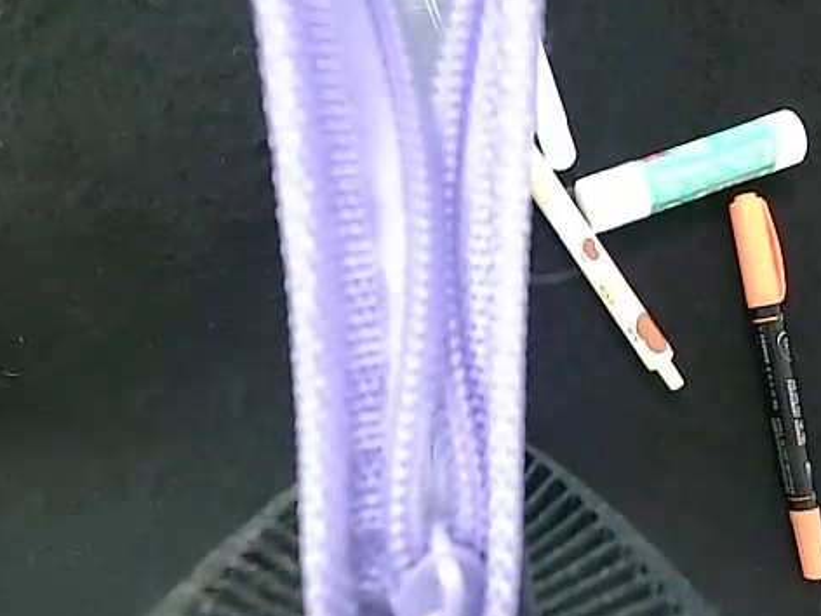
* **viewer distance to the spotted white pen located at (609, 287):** 0.274 m.
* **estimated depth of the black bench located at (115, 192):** 0.262 m.
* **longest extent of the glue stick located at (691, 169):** 0.082 m.
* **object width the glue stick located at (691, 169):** 0.019 m.
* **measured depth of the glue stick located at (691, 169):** 0.268 m.
